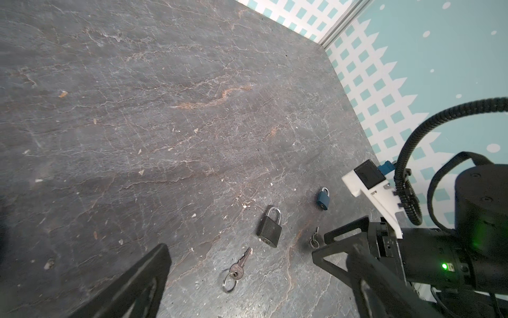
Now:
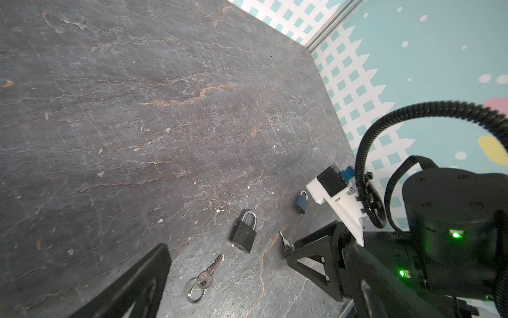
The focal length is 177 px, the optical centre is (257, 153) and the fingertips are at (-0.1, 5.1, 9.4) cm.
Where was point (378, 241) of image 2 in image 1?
[417, 235]
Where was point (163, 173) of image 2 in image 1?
[194, 171]
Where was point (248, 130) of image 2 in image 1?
[268, 128]
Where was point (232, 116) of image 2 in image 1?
[253, 116]
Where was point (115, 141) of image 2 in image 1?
[152, 142]
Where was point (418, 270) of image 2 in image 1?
[463, 263]
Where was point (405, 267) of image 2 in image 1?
[449, 260]
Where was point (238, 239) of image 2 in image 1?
[265, 233]
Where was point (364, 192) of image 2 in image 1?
[403, 187]
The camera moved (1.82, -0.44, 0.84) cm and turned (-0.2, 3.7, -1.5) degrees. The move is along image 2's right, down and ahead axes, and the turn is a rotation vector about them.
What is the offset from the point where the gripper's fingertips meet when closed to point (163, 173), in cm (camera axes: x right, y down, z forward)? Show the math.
Match in image 1: (194, 171)
Lens distortion: small
With the camera's turn undone = (194, 171) rotated by (0.2, -3.7, 1.5) degrees = (180, 169)
Shift in x = 180 - 163 = 17 px
Pixels from centre = 180 - 257 = -77 px
Depth = (focal length · move right - pixels from centre · move ahead) / shift = (177 · 1.82 - (-77) · 0.84) / 17 = (322.14 - (-64.68)) / 17 = 386.82 / 17 = 22.8 cm
Right of the camera ≈ -12.1 cm
Down from the camera ≈ 2.4 cm
From the fingertips = (right, down, depth) - fingertips = (-12.1, 2.4, 22.8) - (-0.1, 5.1, 9.4) = (-12.0, -2.7, 13.4) cm
Between the fingers? no
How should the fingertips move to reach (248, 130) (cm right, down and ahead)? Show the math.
Match in image 1: (268, 128)
Lens distortion: small
With the camera's turn undone = (268, 128) rotated by (0.2, -3.7, 1.5) degrees = (257, 128)
Shift in x = 257 - 248 = 9 px, too small to triangulate
Depth by eye ≈ 34.1 cm
Right of the camera ≈ -1.8 cm
Down from the camera ≈ -4.2 cm
From the fingertips = (right, down, depth) - fingertips = (-1.8, -4.2, 34.1) - (-0.1, 5.1, 9.4) = (-1.7, -9.3, 24.7) cm
Between the fingers? no
